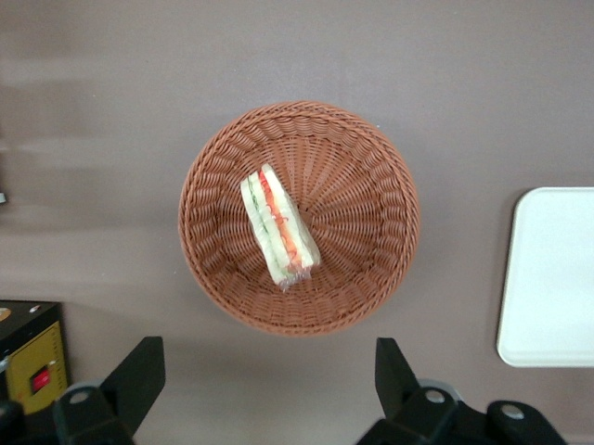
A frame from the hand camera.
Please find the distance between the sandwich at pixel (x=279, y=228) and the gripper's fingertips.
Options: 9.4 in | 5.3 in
9.4 in
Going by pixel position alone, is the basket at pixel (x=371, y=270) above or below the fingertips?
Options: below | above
above
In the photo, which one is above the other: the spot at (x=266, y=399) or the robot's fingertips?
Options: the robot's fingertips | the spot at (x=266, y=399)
the robot's fingertips
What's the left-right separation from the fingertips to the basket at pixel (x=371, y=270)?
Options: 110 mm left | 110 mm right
110 mm right
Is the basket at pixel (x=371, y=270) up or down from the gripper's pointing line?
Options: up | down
down
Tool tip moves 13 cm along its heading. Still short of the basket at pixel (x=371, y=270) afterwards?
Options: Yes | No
Yes
